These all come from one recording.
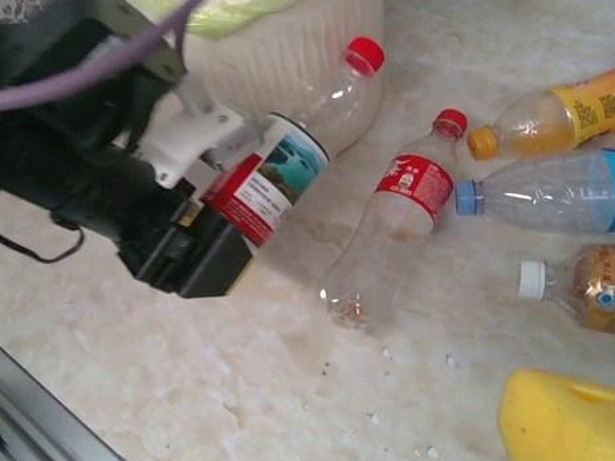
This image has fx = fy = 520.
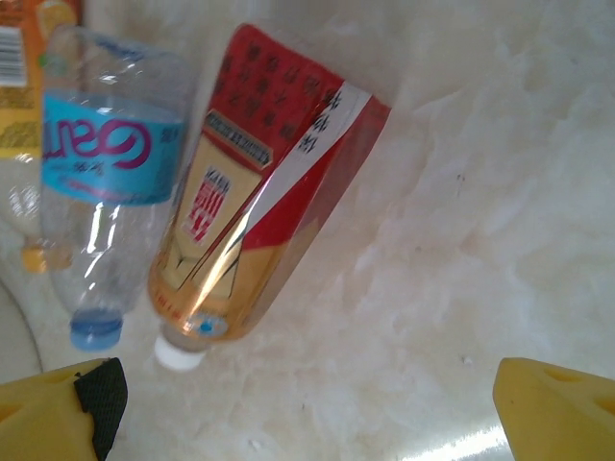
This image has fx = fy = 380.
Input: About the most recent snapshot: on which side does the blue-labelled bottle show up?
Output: left
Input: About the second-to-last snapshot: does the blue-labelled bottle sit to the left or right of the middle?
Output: right
